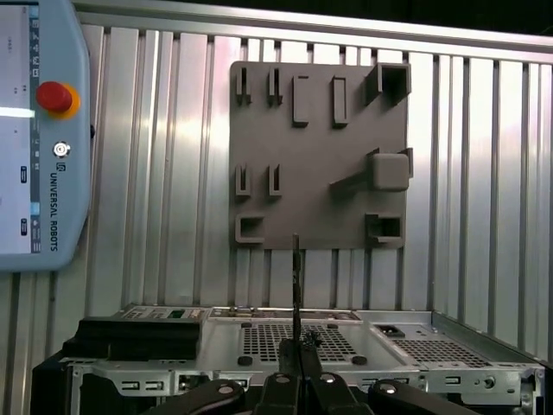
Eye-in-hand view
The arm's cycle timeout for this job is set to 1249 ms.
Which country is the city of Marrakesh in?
Morocco
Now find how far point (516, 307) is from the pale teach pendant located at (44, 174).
55.8 cm.
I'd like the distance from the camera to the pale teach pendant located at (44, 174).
34.4 cm.
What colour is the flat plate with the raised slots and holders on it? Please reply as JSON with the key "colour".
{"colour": "grey"}
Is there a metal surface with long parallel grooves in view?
Yes, there is
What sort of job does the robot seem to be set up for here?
Working on computer or server hardware
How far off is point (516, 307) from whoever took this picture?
41.7 cm.
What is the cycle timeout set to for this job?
The cycle timeout is set to 1249 ms.
